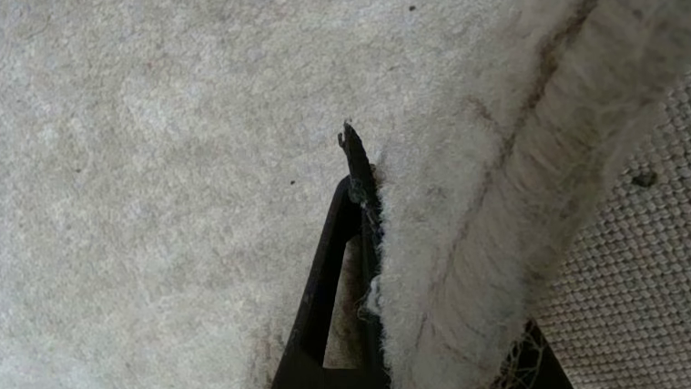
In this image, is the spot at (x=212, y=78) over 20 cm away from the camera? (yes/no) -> Yes
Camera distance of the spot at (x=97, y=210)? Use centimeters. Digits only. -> 29.2
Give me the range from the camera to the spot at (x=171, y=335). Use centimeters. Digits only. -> 32.8
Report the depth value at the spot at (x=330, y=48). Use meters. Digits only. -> 0.231
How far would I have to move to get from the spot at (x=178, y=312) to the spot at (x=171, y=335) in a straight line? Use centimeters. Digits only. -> 2.0
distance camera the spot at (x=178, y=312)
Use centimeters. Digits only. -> 31.7
